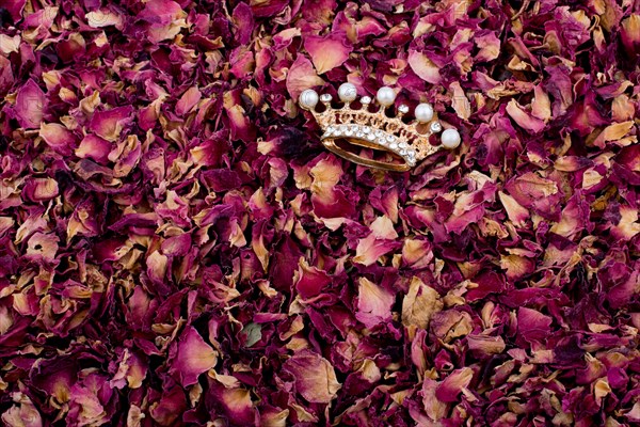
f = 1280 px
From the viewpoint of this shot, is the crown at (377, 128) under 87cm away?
yes

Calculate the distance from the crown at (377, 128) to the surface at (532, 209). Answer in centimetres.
Close to 5.2cm.

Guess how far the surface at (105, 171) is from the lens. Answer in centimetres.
That's 38.2cm.

